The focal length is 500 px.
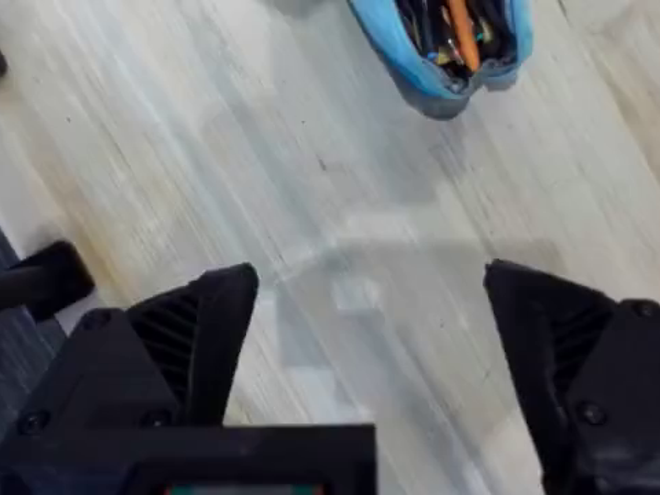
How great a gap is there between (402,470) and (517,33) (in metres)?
0.32

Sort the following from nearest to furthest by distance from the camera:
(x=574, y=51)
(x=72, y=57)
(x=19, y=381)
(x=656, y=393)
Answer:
(x=656, y=393) < (x=574, y=51) < (x=72, y=57) < (x=19, y=381)

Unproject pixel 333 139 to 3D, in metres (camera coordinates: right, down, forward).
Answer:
(0.003, -0.081, 0.375)

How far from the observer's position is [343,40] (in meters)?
0.37

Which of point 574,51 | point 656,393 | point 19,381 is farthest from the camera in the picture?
point 19,381

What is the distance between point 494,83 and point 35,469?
354 mm

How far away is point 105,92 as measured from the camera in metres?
0.39

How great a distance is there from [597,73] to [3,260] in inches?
54.57

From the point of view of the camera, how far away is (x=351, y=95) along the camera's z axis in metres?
0.37

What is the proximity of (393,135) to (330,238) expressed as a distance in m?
0.09

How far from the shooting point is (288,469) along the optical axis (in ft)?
0.31

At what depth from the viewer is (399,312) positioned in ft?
1.25

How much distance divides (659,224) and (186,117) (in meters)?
0.36

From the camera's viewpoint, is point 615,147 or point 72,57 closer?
point 615,147

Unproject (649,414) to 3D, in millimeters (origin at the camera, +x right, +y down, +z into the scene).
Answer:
(67, 35, 101)

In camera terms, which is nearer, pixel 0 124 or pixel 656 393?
pixel 656 393

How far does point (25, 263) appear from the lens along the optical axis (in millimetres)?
386

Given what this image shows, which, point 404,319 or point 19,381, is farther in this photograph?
point 19,381

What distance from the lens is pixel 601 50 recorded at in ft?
1.15

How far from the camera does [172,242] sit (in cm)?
39.2

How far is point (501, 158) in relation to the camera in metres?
0.36

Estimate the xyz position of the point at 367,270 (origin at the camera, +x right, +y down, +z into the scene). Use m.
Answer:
(0.029, 0.017, 0.380)

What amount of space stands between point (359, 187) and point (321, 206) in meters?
0.03
